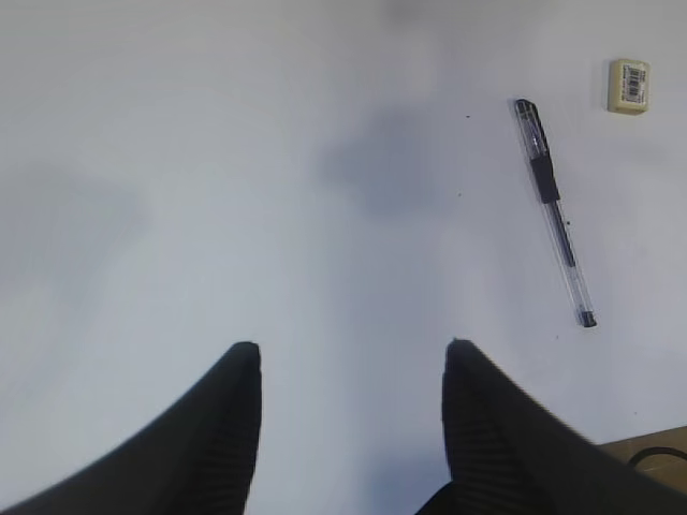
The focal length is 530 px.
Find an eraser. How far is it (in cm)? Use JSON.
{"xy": [627, 85], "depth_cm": 34.6}
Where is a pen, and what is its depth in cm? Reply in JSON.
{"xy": [552, 210], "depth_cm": 34.3}
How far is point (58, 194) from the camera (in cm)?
29.9
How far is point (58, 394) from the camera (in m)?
0.294
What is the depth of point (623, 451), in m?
0.346
